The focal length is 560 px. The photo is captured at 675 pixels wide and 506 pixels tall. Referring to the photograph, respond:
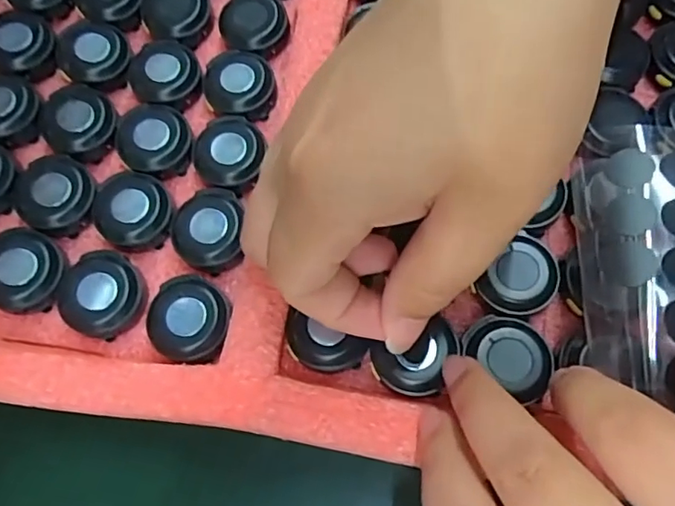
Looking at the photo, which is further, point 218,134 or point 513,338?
point 218,134

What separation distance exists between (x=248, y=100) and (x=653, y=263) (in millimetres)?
156

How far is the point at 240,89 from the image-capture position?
0.227 m

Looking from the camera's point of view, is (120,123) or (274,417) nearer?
(274,417)

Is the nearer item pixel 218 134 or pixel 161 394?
pixel 161 394

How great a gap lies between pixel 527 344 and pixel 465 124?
93 mm

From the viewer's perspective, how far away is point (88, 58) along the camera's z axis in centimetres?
23.0

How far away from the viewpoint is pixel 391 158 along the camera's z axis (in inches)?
5.04

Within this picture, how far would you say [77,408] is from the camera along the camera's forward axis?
18.4cm

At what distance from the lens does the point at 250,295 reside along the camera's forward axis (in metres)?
0.196

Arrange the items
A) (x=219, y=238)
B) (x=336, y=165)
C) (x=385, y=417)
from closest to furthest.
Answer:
(x=336, y=165), (x=385, y=417), (x=219, y=238)

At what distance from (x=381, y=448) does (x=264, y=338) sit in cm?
5.2

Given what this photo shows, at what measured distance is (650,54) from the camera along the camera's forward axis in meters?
0.224

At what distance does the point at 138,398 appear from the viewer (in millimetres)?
183

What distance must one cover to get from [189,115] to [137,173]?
0.036m

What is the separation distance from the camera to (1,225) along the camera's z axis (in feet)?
0.706

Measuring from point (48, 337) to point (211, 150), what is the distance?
9.2cm

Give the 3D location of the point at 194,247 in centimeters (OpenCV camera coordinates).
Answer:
(-5.2, -0.2, 20.5)

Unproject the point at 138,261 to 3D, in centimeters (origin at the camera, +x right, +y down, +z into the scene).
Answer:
(-7.7, 0.3, 21.5)

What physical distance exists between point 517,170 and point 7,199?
18.8 centimetres

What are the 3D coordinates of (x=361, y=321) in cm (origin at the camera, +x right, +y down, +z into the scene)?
(0.7, 2.1, 17.4)

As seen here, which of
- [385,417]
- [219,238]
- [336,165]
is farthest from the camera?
[219,238]

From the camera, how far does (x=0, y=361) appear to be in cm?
18.7
